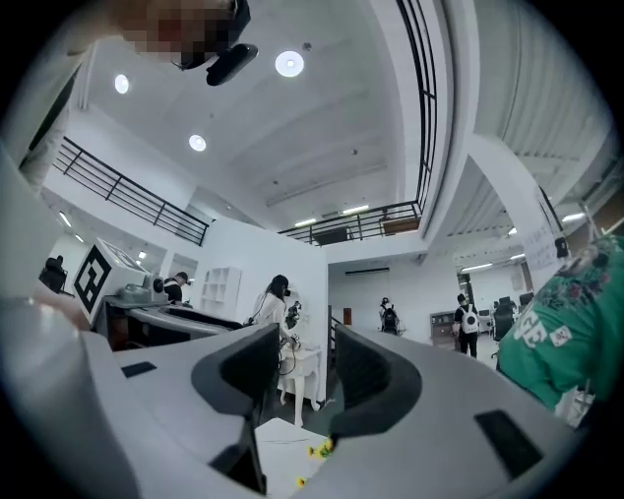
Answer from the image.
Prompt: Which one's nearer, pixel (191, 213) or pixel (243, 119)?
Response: pixel (243, 119)

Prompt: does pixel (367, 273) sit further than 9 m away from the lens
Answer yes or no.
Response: no

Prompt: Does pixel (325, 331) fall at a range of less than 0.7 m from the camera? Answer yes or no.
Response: no

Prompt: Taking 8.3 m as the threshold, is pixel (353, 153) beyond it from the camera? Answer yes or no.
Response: no

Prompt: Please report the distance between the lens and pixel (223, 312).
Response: 2.18 m

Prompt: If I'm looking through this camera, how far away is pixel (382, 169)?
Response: 4.53 m

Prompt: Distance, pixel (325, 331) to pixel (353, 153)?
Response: 4.76 m

